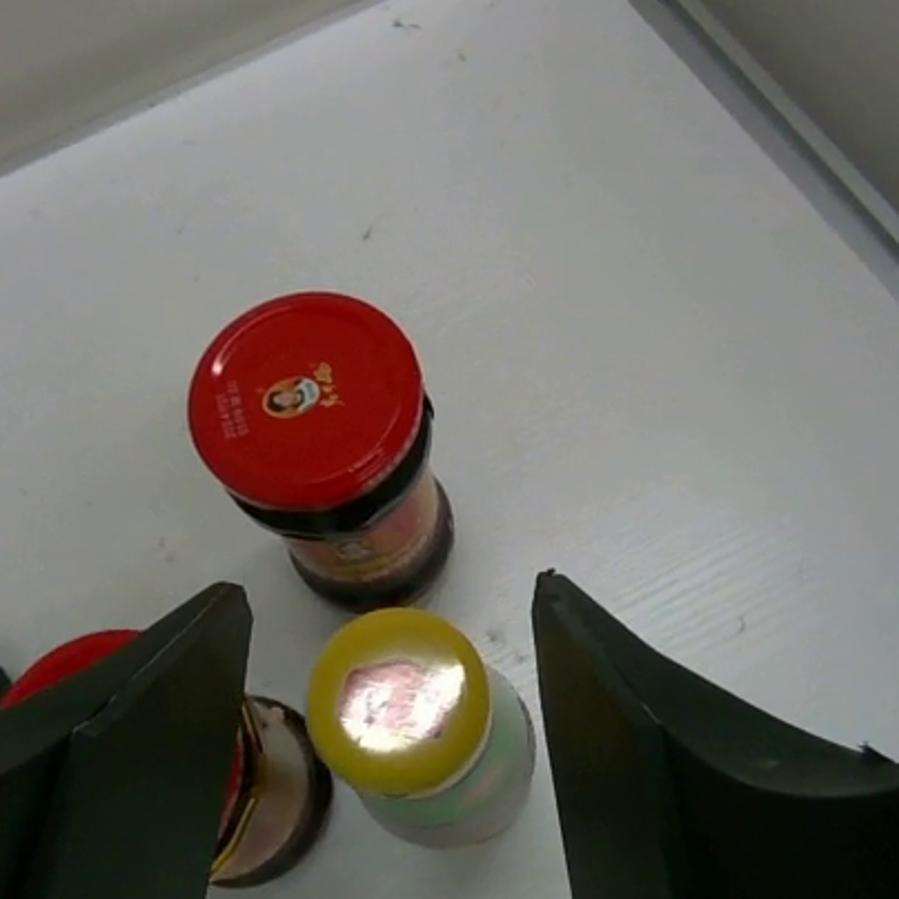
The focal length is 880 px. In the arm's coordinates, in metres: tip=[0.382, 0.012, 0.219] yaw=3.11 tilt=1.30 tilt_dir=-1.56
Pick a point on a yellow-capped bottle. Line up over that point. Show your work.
Yellow-capped bottle: at (430, 735)
Going straight down, the gripper lands at: (411, 638)
Offset right in the image ≈ 0.004 m
Offset up in the image ≈ -0.019 m
Image right, in the arm's axes = (cos(yaw), sin(yaw)) = (cos(3.11), sin(3.11)) = (-1.000, 0.032)
Image up, in the arm's axes = (-sin(yaw), cos(yaw)) = (-0.032, -1.000)
Move = offset right * image right + offset up * image up = 0.004 * (-1.000, 0.032) + (-0.019) * (-0.032, -1.000) = (-0.003, 0.019) m
Target = tip + move = (0.382, 0.012) + (-0.003, 0.019) = (0.379, 0.031) m
Length of the move = sqrt((-0.003)^2 + 0.019^2) = 0.019 m
Lined up to begin with (within 0.02 m)? 0.019 < 0.02, so yes
